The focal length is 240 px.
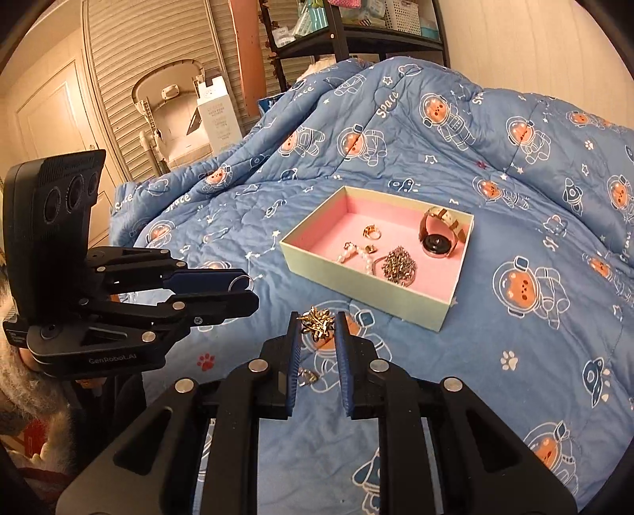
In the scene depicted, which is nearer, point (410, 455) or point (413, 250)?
point (410, 455)

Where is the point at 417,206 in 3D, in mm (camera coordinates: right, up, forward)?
(136, 66, 303)

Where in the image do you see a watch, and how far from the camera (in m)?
[438,234], 0.300 m

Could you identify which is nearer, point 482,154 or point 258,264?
point 258,264

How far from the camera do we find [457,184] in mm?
381

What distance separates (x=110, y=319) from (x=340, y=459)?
0.181 meters

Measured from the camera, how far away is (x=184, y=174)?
51.1 cm

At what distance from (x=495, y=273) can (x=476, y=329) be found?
0.084 metres

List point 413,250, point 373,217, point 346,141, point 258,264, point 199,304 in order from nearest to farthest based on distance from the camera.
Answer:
point 199,304
point 413,250
point 258,264
point 373,217
point 346,141

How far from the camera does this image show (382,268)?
28.9 cm

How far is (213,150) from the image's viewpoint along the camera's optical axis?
2.414 ft

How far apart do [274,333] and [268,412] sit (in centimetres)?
18.4

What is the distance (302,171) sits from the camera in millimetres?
515

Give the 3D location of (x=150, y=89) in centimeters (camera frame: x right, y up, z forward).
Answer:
(-99.9, 99.9, 94.8)

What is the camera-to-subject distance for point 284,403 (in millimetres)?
66

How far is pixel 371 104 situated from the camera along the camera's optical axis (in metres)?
0.425

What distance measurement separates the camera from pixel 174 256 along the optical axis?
1.271ft

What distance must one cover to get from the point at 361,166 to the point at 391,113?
138mm
